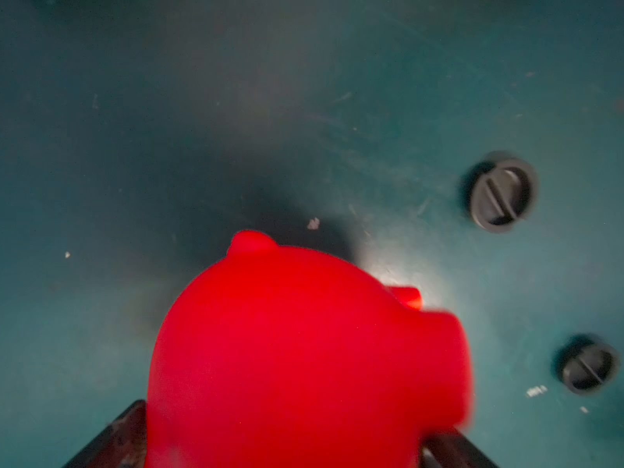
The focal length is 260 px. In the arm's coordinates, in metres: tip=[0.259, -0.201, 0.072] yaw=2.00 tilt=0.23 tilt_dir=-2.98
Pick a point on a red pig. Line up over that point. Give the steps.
Red pig: at (301, 349)
Spot straight below the gripper: (269, 307)
Error right in the picture: about 0.007 m
Error up in the picture: about 0.027 m (measured parallel to the ground, though from here the point appears below the landing spot)
Picture right, in the arm's axes = (cos(yaw), sin(yaw)) = (cos(2.00), sin(2.00)) = (-0.416, 0.909)
Picture up, in the arm's axes = (-sin(yaw), cos(yaw)) = (-0.909, -0.416)
Move = error right * picture right + error up * picture up = 0.007 * (-0.416, 0.909) + 0.027 * (-0.909, -0.416) = (-0.027, -0.005) m
New position = tip + move = (0.259, -0.201) + (-0.027, -0.005) = (0.232, -0.206) m
Distance to move = sqrt((-0.027)^2 + (-0.005)^2) = 0.027 m
Lined up before moving (within 0.02 m)? 0.027 >= 0.02, so no
